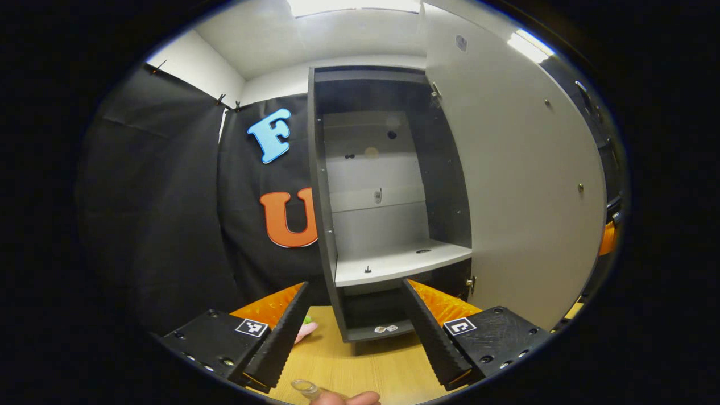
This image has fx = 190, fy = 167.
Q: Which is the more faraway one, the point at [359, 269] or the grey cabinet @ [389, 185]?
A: The grey cabinet @ [389, 185].
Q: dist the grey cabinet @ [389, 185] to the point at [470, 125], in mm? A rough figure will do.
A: 359 millimetres.
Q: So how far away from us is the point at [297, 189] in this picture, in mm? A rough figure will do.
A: 759 millimetres.
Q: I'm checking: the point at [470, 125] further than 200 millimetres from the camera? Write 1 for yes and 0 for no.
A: 1
